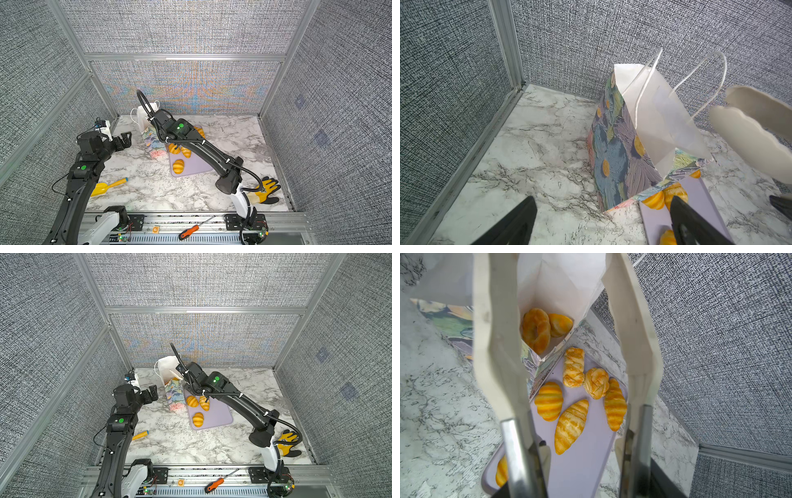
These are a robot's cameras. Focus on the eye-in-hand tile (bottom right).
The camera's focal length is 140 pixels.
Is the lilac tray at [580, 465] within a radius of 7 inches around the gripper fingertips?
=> no
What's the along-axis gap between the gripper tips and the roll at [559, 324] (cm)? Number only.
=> 27.7
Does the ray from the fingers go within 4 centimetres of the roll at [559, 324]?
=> no
